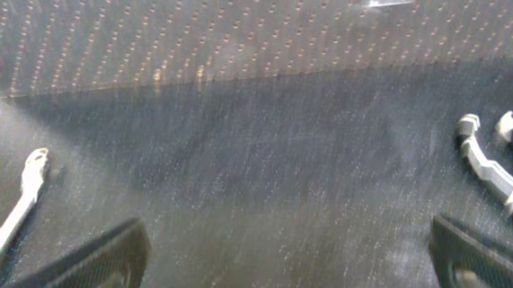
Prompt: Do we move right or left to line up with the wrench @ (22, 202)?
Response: Left!

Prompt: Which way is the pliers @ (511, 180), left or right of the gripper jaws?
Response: The pliers @ (511, 180)? right.

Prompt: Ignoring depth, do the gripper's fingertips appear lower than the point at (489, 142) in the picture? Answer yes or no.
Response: Yes.

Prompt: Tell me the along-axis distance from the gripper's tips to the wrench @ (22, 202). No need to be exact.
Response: 5 inches along the approach axis.

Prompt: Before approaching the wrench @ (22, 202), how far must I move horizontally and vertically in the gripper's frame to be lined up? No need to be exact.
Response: It's 10 inches to the left and 4 inches down in the gripper's frame.

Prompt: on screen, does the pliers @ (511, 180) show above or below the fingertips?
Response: The pliers @ (511, 180) appears above the fingertips in the picture.

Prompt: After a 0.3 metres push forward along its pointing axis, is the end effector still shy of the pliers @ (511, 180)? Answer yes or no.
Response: no

